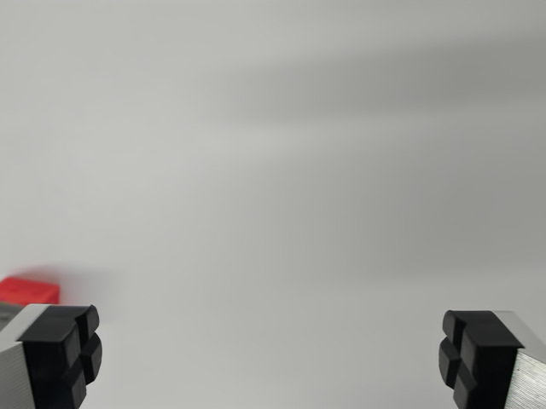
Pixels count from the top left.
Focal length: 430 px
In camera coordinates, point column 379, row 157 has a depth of 40.4 centimetres.
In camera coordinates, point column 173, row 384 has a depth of 46.2 centimetres.
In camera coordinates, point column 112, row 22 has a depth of 37.5 centimetres.
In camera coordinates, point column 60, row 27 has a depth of 37.5 centimetres.
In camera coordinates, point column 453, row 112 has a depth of 39.4 centimetres.
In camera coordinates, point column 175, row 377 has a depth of 46.0 centimetres.
